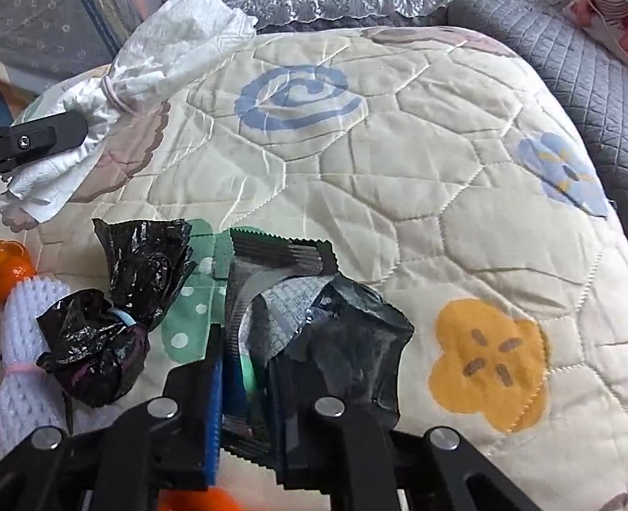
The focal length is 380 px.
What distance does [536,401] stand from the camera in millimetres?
140

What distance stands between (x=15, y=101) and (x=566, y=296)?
2.335 metres

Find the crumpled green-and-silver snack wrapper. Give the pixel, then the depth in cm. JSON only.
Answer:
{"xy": [282, 293], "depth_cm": 11.0}

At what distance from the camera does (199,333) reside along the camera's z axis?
7.58 inches

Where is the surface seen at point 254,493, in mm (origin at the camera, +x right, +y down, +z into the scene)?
(-21, 104, 140)

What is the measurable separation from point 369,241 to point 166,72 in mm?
139

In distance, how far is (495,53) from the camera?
322mm

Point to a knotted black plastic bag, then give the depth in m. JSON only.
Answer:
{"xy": [115, 312], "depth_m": 0.165}

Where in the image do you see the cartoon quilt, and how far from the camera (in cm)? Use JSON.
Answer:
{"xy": [460, 182], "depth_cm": 22.2}

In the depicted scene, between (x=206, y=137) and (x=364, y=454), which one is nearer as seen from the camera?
(x=364, y=454)

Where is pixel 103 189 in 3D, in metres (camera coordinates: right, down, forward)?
(-0.175, -0.055, 0.277)

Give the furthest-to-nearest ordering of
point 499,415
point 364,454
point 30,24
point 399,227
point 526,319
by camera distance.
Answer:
point 30,24 > point 399,227 > point 526,319 > point 499,415 > point 364,454

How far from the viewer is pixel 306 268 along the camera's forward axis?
11.9 centimetres

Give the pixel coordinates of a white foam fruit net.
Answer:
[23,361]

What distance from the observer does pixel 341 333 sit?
10.8 centimetres

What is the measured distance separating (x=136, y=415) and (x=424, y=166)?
0.714 ft

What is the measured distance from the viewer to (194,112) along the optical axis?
326mm

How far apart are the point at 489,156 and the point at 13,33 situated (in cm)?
208.2

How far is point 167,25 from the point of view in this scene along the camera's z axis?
0.152 m

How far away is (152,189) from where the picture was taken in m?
0.267

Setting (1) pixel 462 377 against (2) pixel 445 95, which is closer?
(1) pixel 462 377
